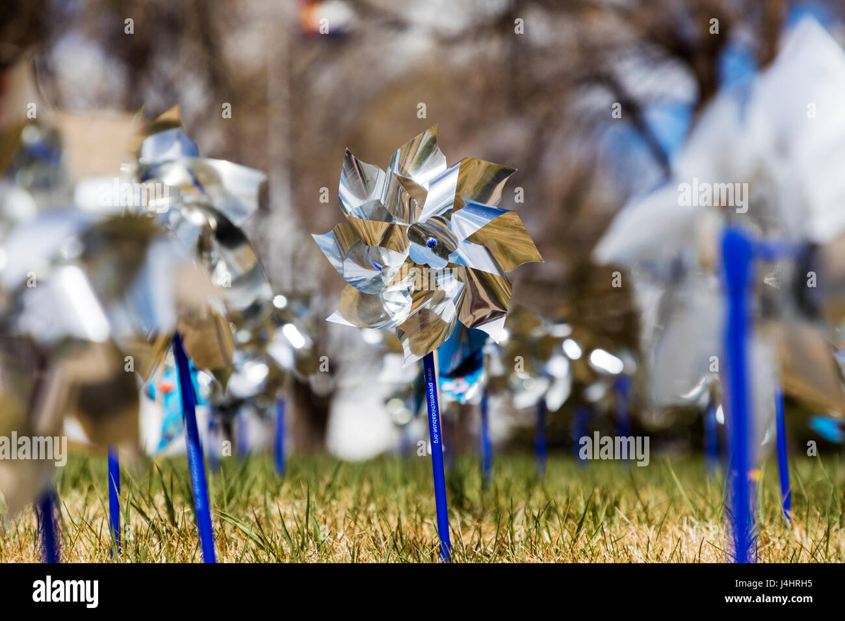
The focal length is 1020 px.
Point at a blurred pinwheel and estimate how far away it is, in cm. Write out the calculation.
Position in the image: (205, 234)
Endpoints: (169, 110), (223, 386)
Size in the image = √((223 - 169)² + (386 - 110)²) = 281 px
True size ≈ 20.0 cm
Distance = focal length × true size / size in the image = 1020 × 20.0 / 281 = 72.6 cm
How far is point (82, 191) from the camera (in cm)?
57.1
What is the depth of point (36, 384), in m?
0.516
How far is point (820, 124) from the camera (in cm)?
62.5
